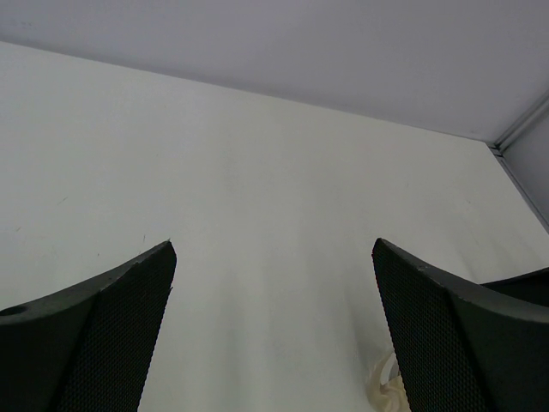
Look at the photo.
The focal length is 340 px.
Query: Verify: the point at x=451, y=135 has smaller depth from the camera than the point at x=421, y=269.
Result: no
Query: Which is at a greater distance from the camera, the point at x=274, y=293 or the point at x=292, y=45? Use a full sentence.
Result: From the camera's viewpoint, the farther of the point at x=274, y=293 and the point at x=292, y=45 is the point at x=292, y=45.
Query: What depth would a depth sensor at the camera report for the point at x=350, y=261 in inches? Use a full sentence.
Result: The range from the camera to the point at x=350, y=261 is 19.5 in.
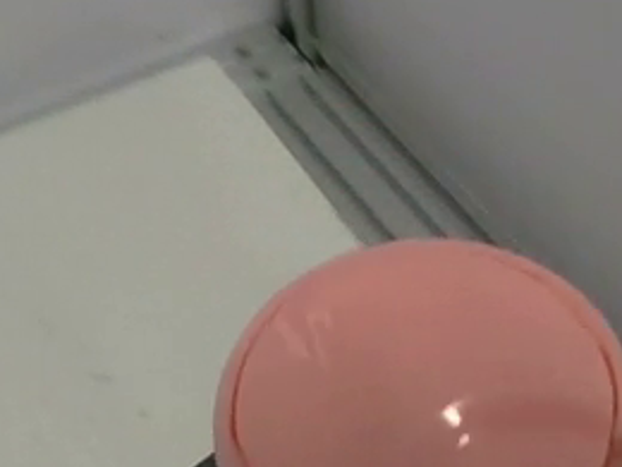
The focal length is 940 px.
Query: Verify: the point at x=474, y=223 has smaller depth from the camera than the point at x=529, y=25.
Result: no
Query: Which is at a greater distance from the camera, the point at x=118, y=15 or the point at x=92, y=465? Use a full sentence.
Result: From the camera's viewpoint, the farther of the point at x=118, y=15 and the point at x=92, y=465 is the point at x=118, y=15.
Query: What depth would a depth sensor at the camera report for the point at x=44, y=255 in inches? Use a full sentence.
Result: The range from the camera to the point at x=44, y=255 is 24.1 in.
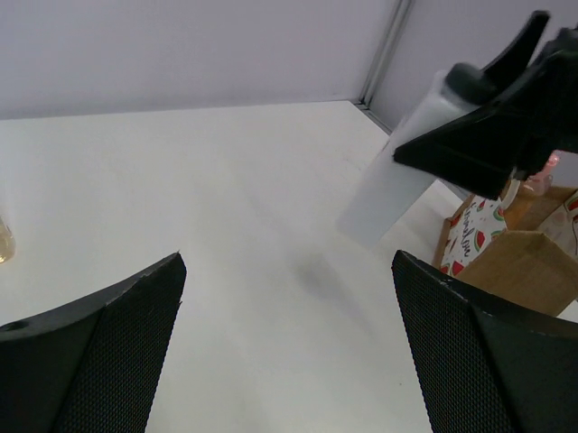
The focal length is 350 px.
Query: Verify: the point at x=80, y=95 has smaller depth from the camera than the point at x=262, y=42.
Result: yes
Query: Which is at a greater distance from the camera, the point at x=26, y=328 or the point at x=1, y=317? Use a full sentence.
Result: From the camera's viewpoint, the farther of the point at x=26, y=328 and the point at x=1, y=317 is the point at x=1, y=317.
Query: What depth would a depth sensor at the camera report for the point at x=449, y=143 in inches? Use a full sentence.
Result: The range from the camera to the point at x=449, y=143 is 10.0 in.
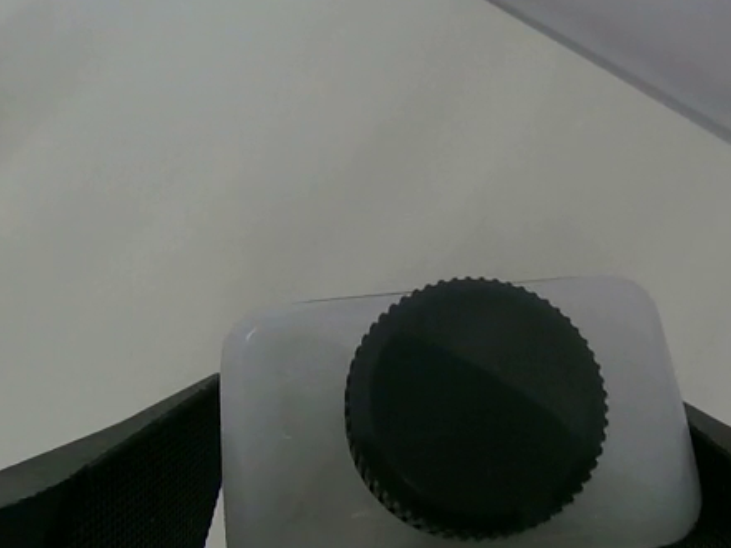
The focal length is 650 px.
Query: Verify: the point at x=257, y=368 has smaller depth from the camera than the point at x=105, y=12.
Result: yes
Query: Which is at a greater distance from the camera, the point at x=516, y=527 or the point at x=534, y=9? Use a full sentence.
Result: From the camera's viewpoint, the farther of the point at x=516, y=527 and the point at x=534, y=9 is the point at x=534, y=9.
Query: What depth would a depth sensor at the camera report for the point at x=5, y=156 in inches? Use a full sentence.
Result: The range from the camera to the point at x=5, y=156 is 12.3 in.
